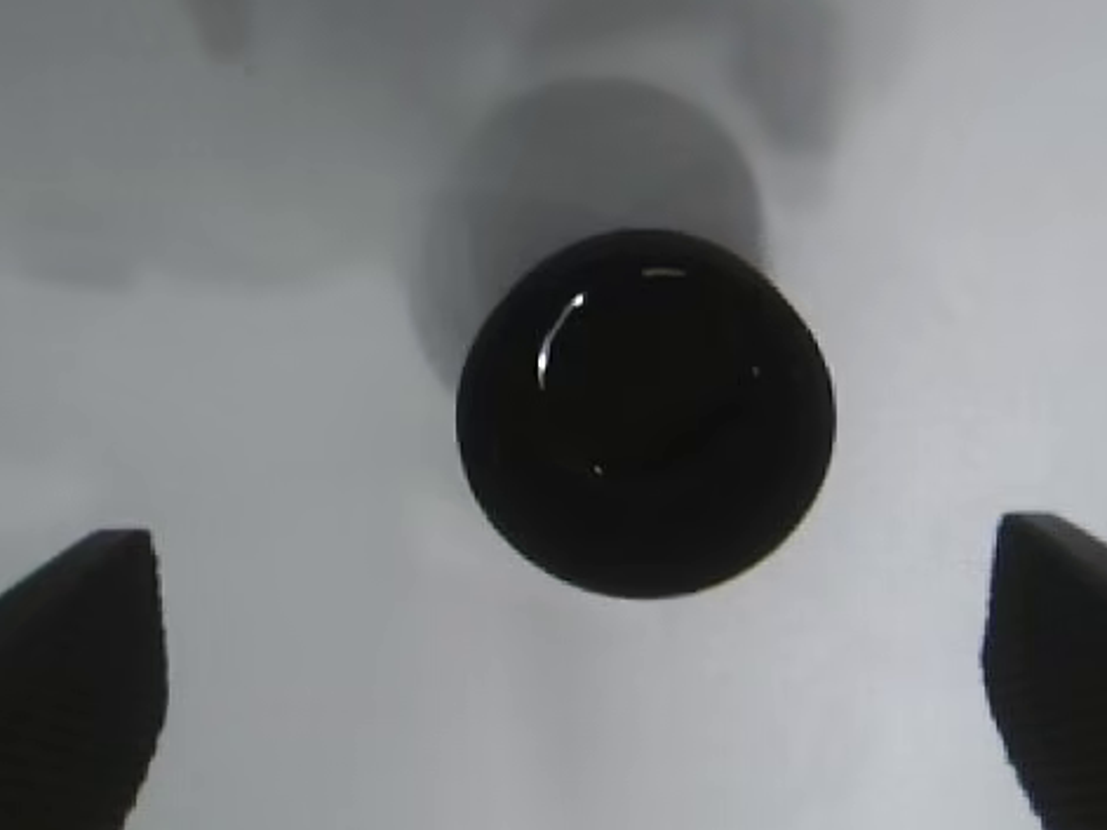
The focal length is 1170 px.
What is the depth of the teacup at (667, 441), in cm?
16.4
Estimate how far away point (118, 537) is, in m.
0.112
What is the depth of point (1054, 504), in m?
0.188
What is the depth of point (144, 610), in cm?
11.5
